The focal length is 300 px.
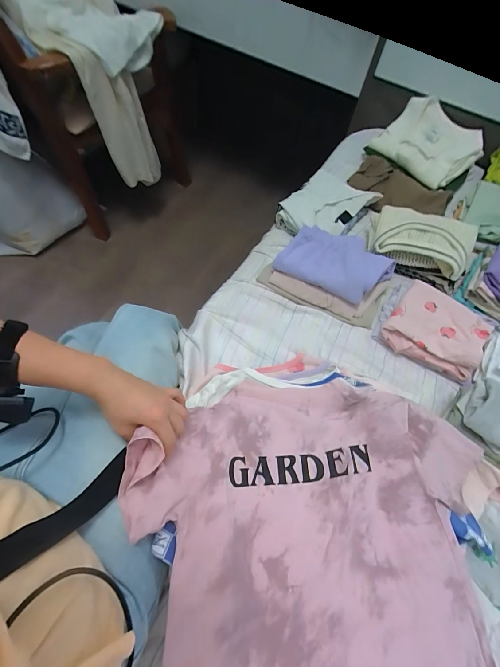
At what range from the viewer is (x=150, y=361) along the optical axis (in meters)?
0.513

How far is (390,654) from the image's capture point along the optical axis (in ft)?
1.180

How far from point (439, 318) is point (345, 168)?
544 millimetres

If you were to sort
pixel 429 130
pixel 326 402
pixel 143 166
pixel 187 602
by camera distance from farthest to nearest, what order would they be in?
1. pixel 143 166
2. pixel 429 130
3. pixel 326 402
4. pixel 187 602

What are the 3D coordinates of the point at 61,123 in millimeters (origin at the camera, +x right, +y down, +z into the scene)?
(-592, -660, 941)

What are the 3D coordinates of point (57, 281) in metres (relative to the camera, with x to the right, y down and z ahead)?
(-0.900, -0.243, 1.398)

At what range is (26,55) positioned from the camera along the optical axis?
0.781m

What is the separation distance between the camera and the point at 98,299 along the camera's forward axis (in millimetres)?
1446

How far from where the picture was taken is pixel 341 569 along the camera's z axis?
0.387m

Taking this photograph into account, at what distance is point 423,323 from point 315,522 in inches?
15.67

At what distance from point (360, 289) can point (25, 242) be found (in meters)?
1.316

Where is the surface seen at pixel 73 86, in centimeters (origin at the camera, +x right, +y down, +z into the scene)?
(-51.3, -71.7, 86.9)

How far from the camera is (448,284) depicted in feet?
2.121

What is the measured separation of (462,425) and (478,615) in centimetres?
24.0

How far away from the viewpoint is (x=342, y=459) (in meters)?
0.452

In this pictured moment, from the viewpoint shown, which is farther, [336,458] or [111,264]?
[111,264]

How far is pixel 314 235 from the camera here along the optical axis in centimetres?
64.4

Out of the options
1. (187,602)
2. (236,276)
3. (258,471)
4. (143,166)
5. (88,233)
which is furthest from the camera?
(88,233)

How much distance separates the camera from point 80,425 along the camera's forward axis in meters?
0.408

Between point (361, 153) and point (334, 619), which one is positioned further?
point (361, 153)

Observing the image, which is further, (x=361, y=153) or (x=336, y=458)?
(x=361, y=153)

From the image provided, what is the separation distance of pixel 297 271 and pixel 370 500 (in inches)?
16.57

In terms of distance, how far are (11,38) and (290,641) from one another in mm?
1312
